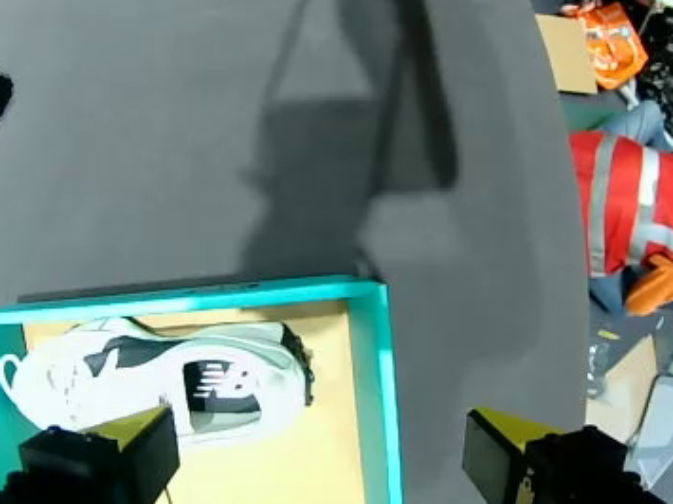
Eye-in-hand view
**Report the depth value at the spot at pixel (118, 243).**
The spot at pixel (118, 243) sits about 35.6 cm away.

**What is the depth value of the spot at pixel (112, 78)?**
It's roughly 35.9 cm from the lens.

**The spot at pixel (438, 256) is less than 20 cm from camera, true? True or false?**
False

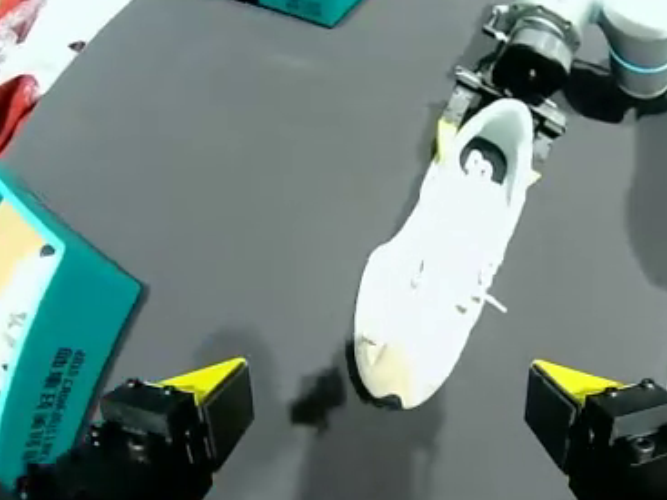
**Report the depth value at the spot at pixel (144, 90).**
The spot at pixel (144, 90) sits about 43.1 cm away.

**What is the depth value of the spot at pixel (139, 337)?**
It's roughly 35.1 cm from the lens.

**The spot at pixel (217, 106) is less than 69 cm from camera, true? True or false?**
True

